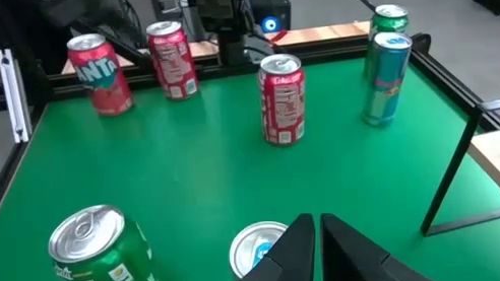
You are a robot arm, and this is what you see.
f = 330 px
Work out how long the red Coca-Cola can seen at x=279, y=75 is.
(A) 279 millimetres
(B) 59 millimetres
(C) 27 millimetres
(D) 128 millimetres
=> D
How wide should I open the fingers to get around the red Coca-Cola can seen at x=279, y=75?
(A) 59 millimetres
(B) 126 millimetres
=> A
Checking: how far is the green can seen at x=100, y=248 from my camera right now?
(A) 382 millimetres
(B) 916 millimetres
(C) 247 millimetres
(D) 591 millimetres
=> C
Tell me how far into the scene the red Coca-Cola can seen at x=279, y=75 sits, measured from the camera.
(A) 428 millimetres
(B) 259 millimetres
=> A
